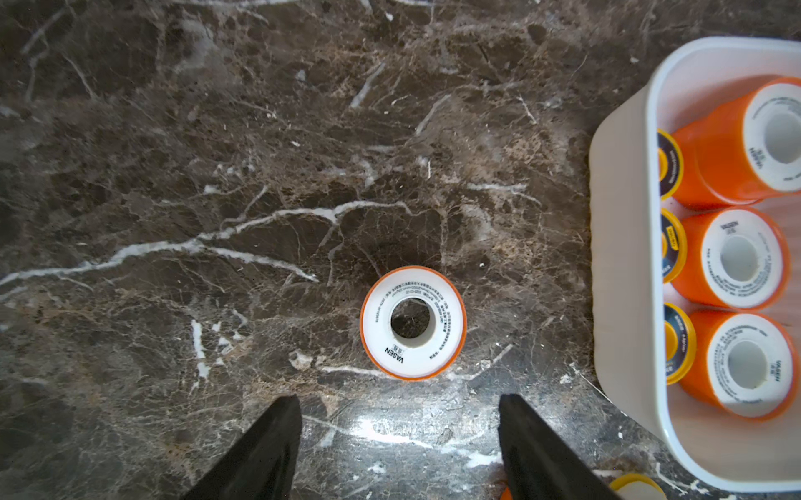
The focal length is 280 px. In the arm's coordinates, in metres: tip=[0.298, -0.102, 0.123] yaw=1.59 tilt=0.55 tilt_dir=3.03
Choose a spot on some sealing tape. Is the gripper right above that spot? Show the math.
Sealing tape: at (418, 358)
Spot straight below the gripper: (386, 341)
Error right in the picture ≈ 0.022 m
Error up in the picture ≈ -0.011 m
Picture right, in the arm's axes = (cos(yaw), sin(yaw)) = (cos(1.59), sin(1.59)) = (-0.019, 1.000)
Picture up, in the arm's axes = (-sin(yaw), cos(yaw)) = (-1.000, -0.019)
Move = error right × picture right + error up × picture up = 0.022 × (-0.019, 1.000) + (-0.011) × (-1.000, -0.019) = (0.011, 0.022) m
Target = tip + move = (0.298, -0.102) + (0.011, 0.022) = (0.309, -0.080) m
Distance to move = √(0.011² + 0.022²) = 0.025 m
Lined up (within 0.02 m)? 0.025 ≥ 0.02, so no
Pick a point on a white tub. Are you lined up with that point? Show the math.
White tub: at (716, 448)
Spot straight below the gripper: (386, 341)
Error right in the picture ≈ 0.210 m
Error up in the picture ≈ -0.062 m
Picture right, in the arm's axes = (cos(yaw), sin(yaw)) = (cos(1.59), sin(1.59)) = (-0.019, 1.000)
Picture up, in the arm's axes = (-sin(yaw), cos(yaw)) = (-1.000, -0.019)
Move = error right × picture right + error up × picture up = 0.210 × (-0.019, 1.000) + (-0.062) × (-1.000, -0.019) = (0.058, 0.211) m
Target = tip + move = (0.298, -0.102) + (0.058, 0.211) = (0.356, 0.109) m
Distance to move = √(0.058² + 0.211²) = 0.219 m
Lined up (within 0.02 m)? 0.219 ≥ 0.02, so no
